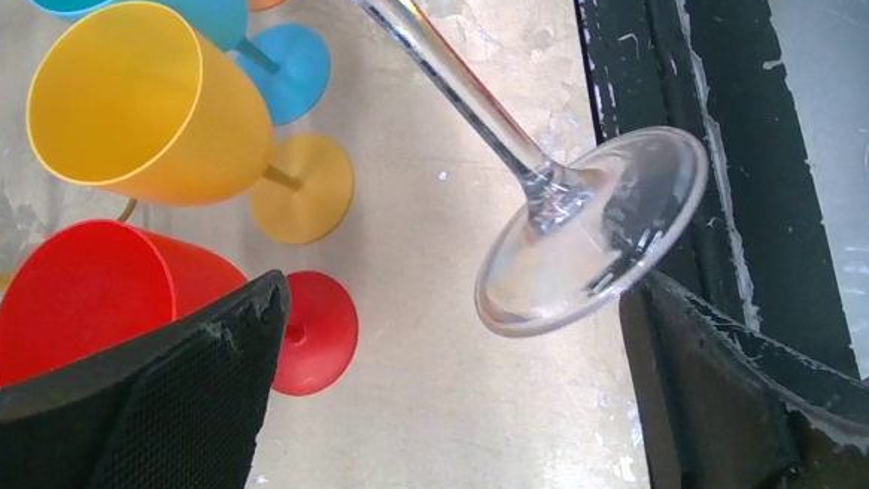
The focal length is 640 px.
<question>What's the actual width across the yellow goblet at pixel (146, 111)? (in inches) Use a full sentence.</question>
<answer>The breadth of the yellow goblet at pixel (146, 111) is about 2.8 inches.</answer>
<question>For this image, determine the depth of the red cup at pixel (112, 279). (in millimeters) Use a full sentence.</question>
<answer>In camera coordinates, the red cup at pixel (112, 279) has a depth of 281 millimeters.</answer>
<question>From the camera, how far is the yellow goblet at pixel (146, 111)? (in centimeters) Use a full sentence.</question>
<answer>From the lens, the yellow goblet at pixel (146, 111) is about 32.1 centimeters away.</answer>
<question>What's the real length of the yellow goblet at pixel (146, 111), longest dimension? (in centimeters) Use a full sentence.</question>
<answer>At full length, the yellow goblet at pixel (146, 111) measures close to 17.8 centimeters.</answer>
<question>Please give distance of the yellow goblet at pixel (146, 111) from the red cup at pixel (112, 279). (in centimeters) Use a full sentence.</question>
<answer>The vector from the yellow goblet at pixel (146, 111) to the red cup at pixel (112, 279) has a length of 8.8 centimeters.</answer>
